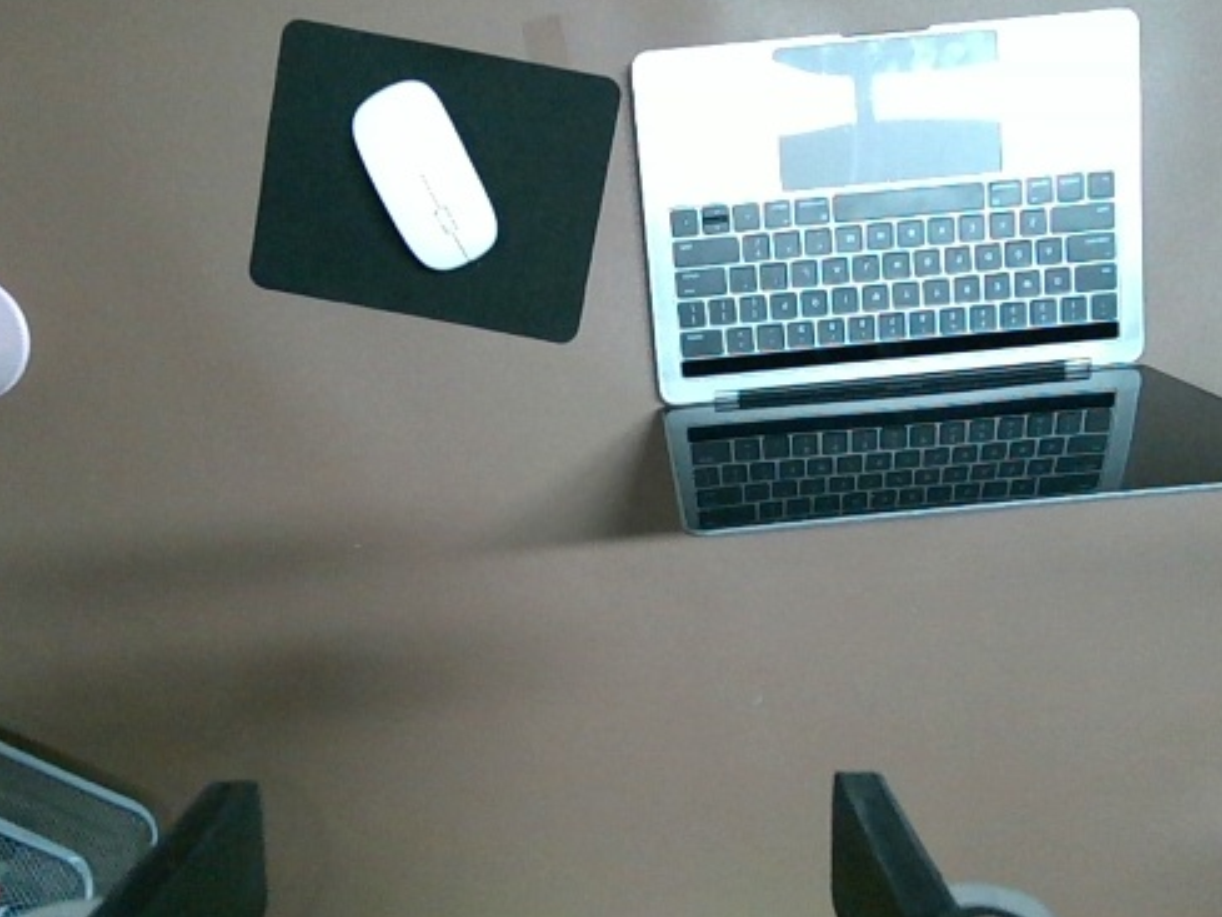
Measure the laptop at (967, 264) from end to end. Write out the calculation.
True span ≈ 30.2 cm
Edges: (651, 294), (1141, 248)
Span in pixels = √((1141 - 651)² + (294 - 248)²) = 492 px
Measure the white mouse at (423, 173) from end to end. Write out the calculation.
True span ≈ 11.3 cm
Edges: (381, 89), (467, 262)
Span in pixels = √((467 - 381)² + (262 - 89)²) = 193 px
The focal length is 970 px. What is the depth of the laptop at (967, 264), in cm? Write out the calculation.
Depth = focal length · true span / span in pixels = 970 · 30.2 / 492 = 59.5 cm
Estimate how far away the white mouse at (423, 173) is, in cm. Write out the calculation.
Depth = focal length · true span / span in pixels = 970 · 11.3 / 193 = 56.8 cm
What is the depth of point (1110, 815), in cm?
64.6
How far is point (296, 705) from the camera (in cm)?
63.7
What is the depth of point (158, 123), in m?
0.59
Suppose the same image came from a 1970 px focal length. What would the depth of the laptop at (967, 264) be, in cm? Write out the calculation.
Depth = focal length · true span / span in pixels = 1970 · 30.2 / 492 = 120.9 cm
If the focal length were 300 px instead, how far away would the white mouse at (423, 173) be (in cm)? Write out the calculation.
Depth = focal length · true span / span in pixels = 300 · 11.3 / 193 = 17.6 cm
